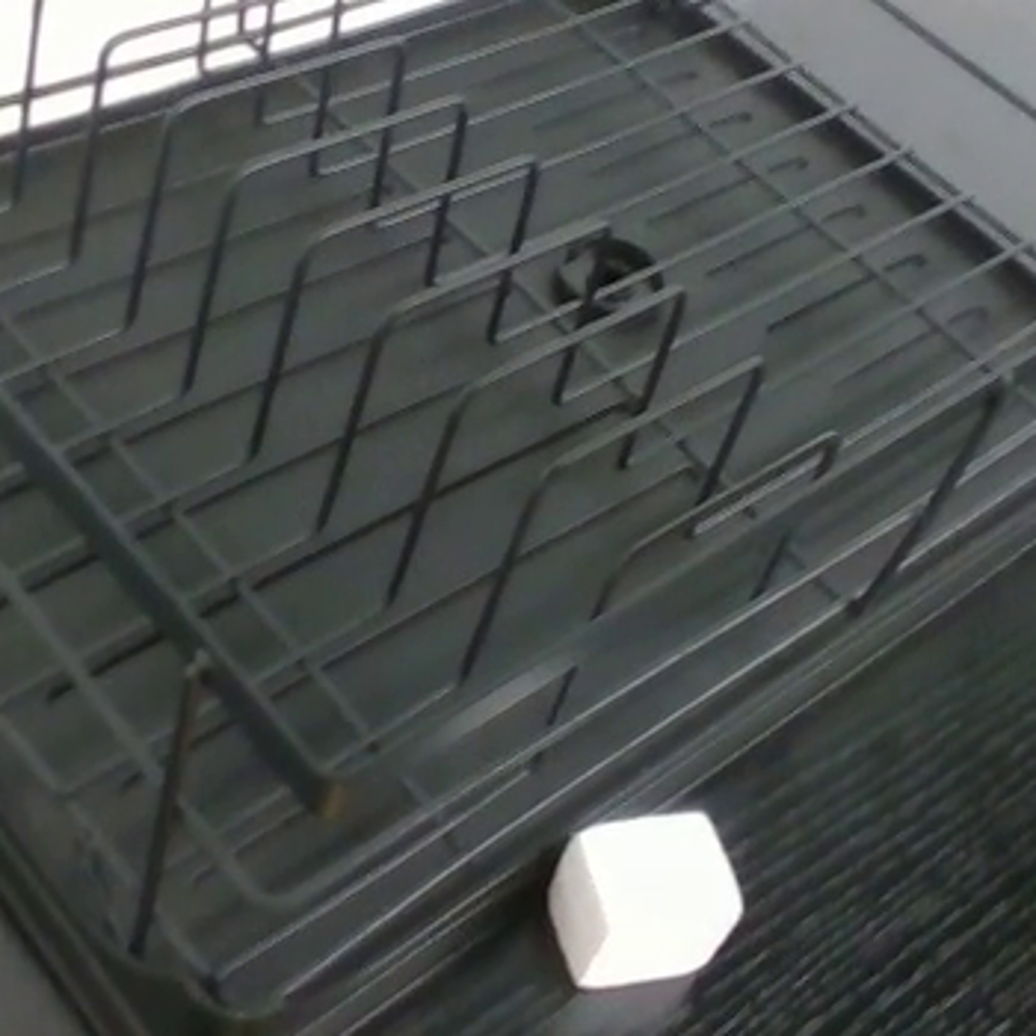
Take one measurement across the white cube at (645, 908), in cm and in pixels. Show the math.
Actual size ≈ 4.0 cm
Endpoints: (632, 821), (657, 979)
Apparent size = √((657 - 632)² + (979 - 821)²) = 160 px
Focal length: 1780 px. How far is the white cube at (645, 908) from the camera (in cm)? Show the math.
Distance = focal length × actual size / apparent size = 1780 × 4.0 / 160 = 44.5 cm
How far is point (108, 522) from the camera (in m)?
0.34
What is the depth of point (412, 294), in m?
0.60
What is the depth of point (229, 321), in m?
0.57
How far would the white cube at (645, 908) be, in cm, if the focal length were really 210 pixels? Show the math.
Distance = focal length × actual size / apparent size = 210 × 4.0 / 160 = 5.2 cm
